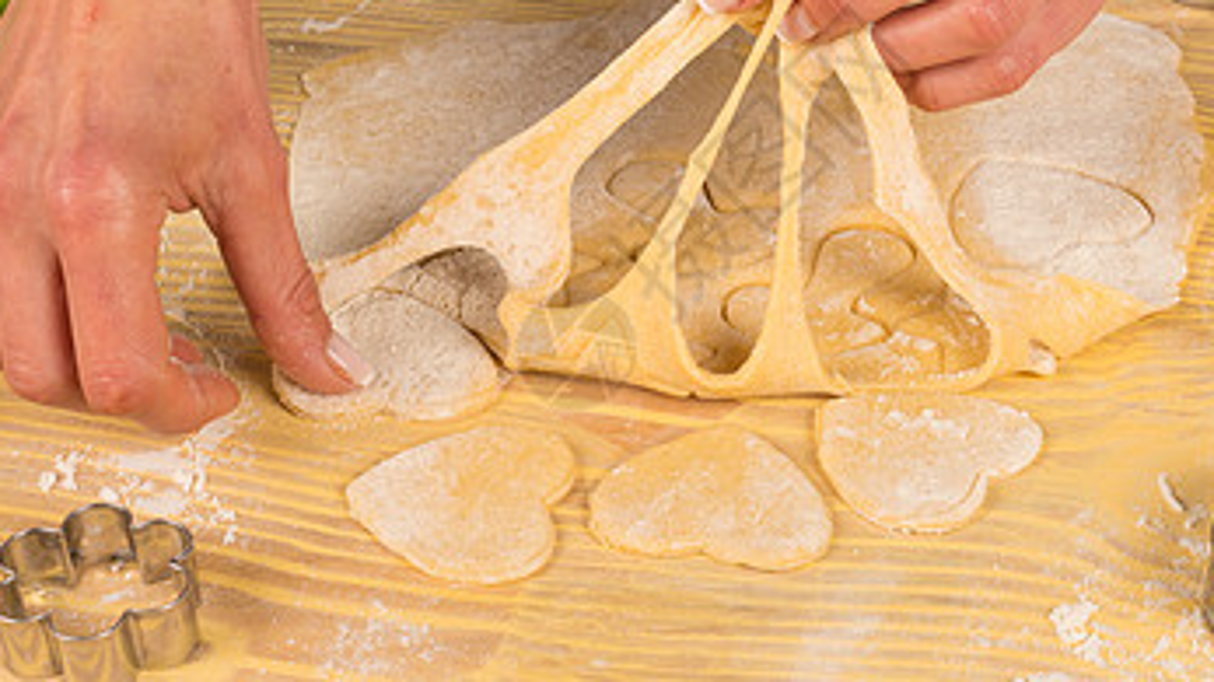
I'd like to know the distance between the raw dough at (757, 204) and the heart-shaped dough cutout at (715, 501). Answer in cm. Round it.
15 cm
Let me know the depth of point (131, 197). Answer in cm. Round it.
71 cm
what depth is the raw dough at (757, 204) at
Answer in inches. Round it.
35 in
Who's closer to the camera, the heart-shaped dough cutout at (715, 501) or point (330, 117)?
The heart-shaped dough cutout at (715, 501)
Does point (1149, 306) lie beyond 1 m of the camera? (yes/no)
No
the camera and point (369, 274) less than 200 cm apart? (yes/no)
Yes
